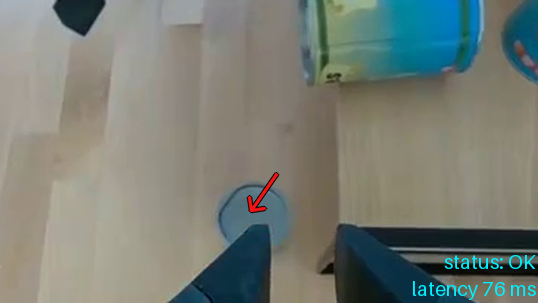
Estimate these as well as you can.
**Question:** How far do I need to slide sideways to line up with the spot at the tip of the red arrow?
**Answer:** Just about 1.4 centimetres to the left.

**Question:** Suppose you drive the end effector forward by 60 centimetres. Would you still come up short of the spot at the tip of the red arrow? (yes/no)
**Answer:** No

